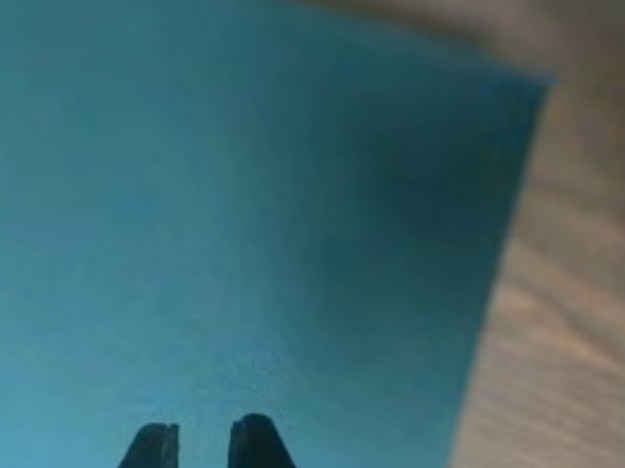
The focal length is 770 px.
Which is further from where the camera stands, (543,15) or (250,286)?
(543,15)

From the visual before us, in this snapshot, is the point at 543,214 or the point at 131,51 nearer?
the point at 131,51

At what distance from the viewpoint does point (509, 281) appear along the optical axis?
301 mm

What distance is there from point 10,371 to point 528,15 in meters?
0.232

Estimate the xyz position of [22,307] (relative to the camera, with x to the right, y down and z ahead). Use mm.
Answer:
(-77, 20, 196)

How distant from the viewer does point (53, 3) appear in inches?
8.02

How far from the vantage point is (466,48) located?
30.6cm

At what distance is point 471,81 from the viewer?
217 millimetres

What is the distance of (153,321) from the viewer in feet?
0.658

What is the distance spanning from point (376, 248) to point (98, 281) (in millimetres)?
74

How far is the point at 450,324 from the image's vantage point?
0.212 m

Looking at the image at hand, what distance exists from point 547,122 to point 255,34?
14.2 cm

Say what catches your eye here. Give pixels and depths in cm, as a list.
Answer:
- container [131,210]: 20.2 cm

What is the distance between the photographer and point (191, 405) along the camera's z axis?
200 millimetres

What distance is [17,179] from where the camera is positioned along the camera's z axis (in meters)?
0.198

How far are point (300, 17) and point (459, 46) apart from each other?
0.110m

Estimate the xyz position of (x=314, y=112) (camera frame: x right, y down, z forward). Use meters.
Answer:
(0.000, -0.033, 0.211)
